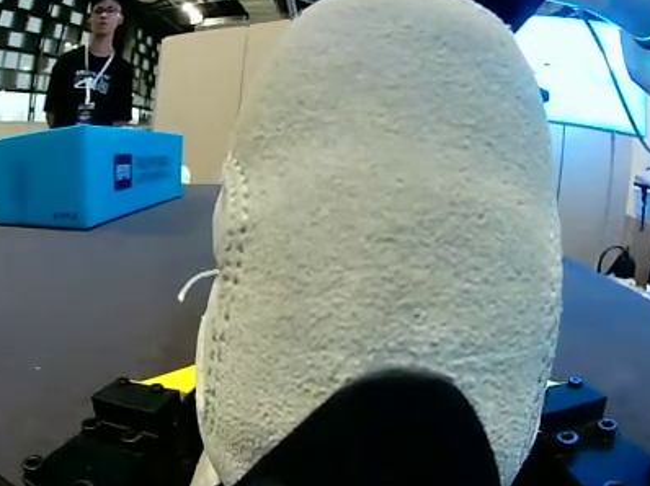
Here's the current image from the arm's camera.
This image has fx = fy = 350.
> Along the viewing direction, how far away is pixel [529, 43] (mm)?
Approx. 1482 millimetres.
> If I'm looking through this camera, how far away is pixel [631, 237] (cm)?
Approx. 199.7 centimetres.
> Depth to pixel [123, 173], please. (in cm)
Approx. 47.0 centimetres.
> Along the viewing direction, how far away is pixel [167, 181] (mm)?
Approx. 646 millimetres.
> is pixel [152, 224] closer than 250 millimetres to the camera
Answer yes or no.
No.
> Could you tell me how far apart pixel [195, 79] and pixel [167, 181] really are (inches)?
Approx. 83.6 inches.
